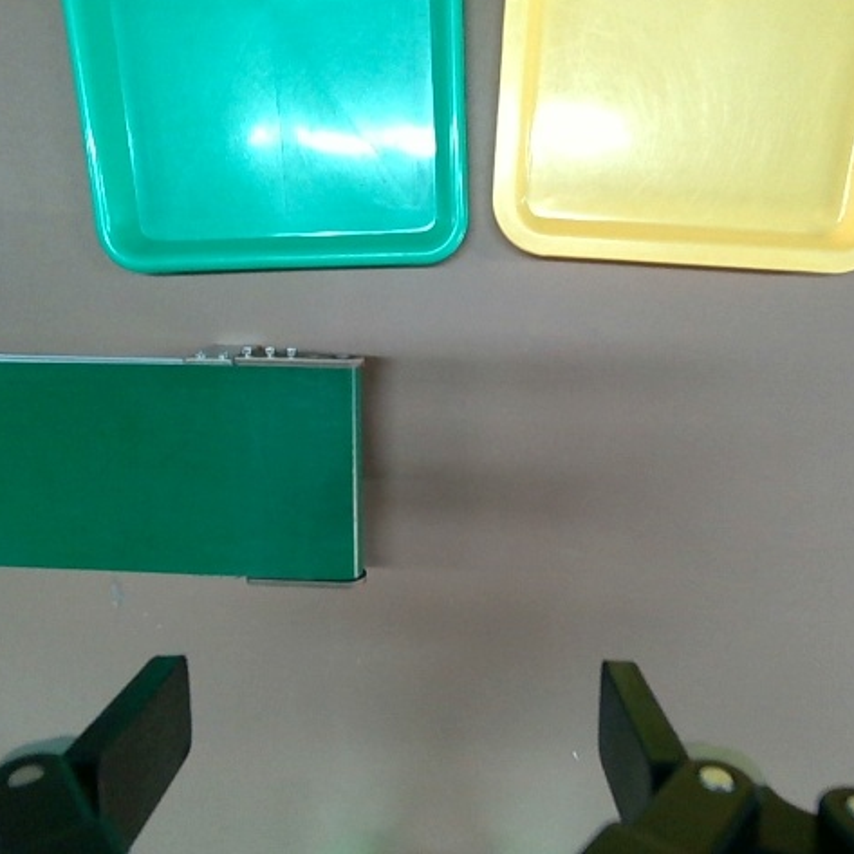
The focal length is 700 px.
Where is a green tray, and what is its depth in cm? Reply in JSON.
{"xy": [271, 130], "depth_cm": 47.4}
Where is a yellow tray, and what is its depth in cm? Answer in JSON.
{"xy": [714, 127], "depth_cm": 46.1}
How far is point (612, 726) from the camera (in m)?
0.136
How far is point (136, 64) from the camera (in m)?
0.466
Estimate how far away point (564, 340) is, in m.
0.503
